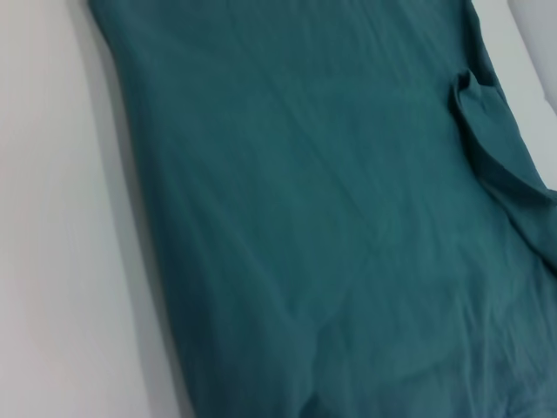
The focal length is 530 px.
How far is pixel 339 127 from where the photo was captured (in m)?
0.31

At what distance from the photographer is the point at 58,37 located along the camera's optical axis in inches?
7.80

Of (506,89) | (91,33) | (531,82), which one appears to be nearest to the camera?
(91,33)

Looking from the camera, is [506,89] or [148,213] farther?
[506,89]

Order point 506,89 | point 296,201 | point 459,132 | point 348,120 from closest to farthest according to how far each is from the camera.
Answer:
point 296,201
point 348,120
point 459,132
point 506,89

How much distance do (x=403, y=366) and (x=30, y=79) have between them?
21.1 cm

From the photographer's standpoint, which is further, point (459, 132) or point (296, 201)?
point (459, 132)

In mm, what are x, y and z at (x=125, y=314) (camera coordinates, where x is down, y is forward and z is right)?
(34, 177, -49)

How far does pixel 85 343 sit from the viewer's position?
0.16 meters

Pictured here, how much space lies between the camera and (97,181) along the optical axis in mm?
188

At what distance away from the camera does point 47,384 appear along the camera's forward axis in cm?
15.1

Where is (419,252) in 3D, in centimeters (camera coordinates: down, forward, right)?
(2.4, 32.3, 8.9)

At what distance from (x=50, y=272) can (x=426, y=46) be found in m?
0.40

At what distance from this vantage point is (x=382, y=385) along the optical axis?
251mm

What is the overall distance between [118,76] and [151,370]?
113 millimetres

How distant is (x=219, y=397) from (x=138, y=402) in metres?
0.03

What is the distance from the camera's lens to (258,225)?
22.7 centimetres

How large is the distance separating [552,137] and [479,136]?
364mm

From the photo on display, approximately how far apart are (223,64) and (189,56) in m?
0.02

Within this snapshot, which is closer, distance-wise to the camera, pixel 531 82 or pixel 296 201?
pixel 296 201

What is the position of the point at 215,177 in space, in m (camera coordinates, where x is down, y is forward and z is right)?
(-0.015, 0.218, -0.024)

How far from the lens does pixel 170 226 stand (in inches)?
7.67

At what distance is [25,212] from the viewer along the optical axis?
6.49 inches
